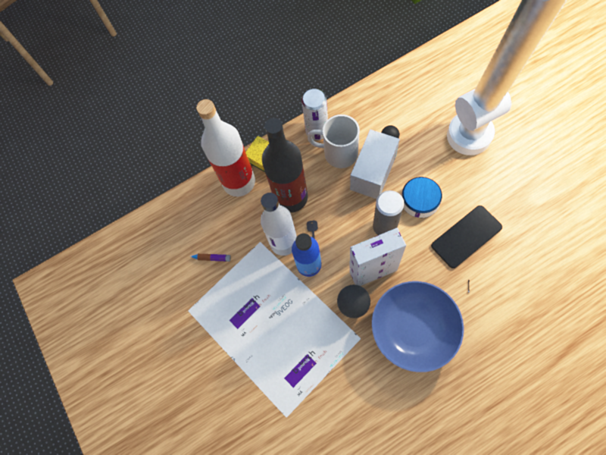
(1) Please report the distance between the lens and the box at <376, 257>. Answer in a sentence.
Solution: The distance between the camera and the box at <376, 257> comes out to 0.909 m.
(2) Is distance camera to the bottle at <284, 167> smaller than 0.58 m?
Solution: nope
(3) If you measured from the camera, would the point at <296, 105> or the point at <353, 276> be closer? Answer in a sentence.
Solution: Looking at the point at <296, 105> and the point at <353, 276>, what sits nearer the lens is the point at <353, 276>.
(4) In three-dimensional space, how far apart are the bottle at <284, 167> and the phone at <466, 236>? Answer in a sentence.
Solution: The bottle at <284, 167> and the phone at <466, 236> are 0.420 m apart.
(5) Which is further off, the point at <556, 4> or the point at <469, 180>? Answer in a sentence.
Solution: Comparing the point at <469, 180> and the point at <556, 4>, the more distant object is the point at <469, 180>.
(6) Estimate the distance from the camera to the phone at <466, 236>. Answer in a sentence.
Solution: From the look of it, the phone at <466, 236> is 1.076 m from the camera.
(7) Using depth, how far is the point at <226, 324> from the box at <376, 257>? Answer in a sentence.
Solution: Taking depth into account, the point at <226, 324> and the box at <376, 257> are 0.357 m apart.
